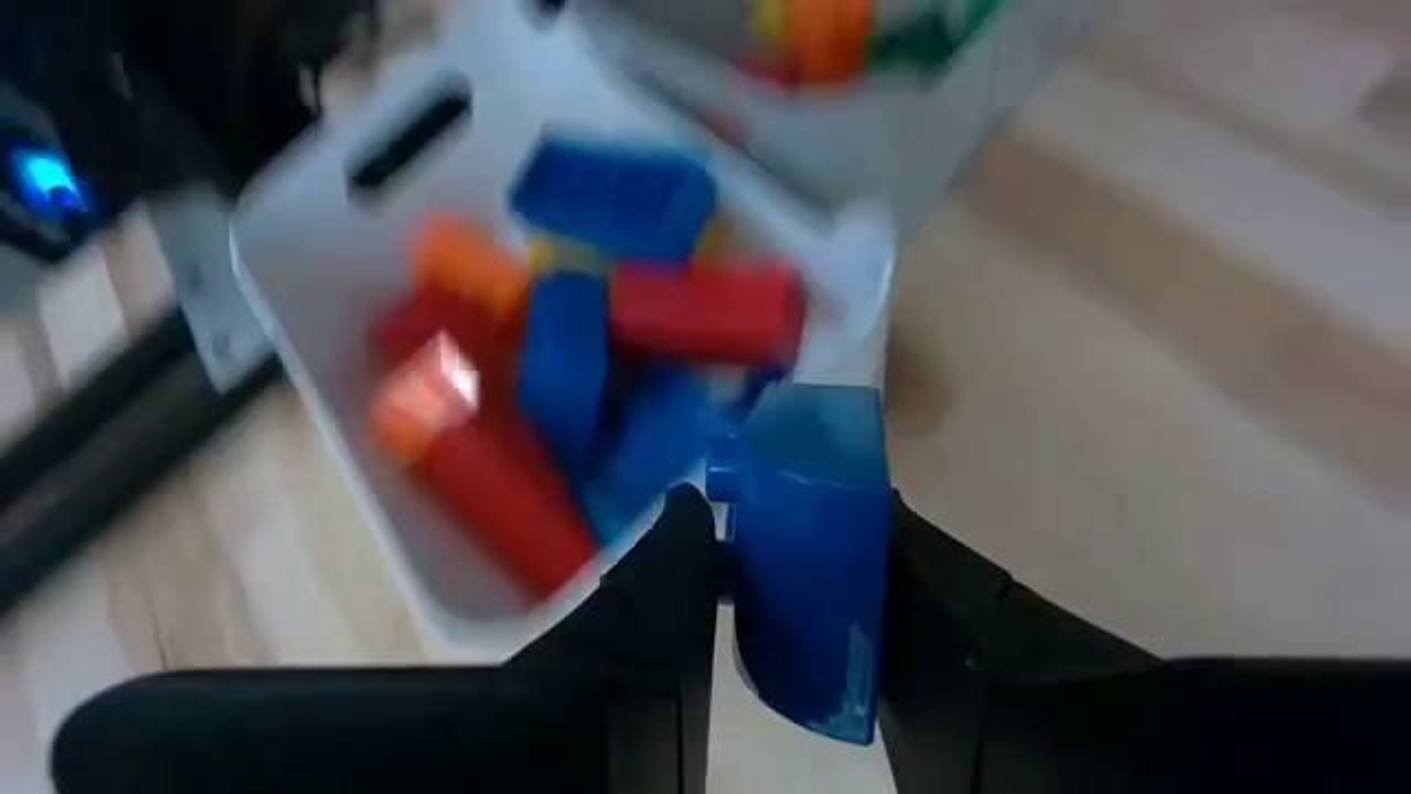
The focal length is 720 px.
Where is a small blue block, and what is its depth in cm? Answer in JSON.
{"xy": [620, 197], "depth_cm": 22.7}
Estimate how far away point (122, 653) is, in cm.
28.9
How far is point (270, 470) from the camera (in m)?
0.304
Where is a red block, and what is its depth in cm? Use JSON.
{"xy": [717, 312], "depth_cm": 22.7}
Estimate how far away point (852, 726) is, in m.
0.085
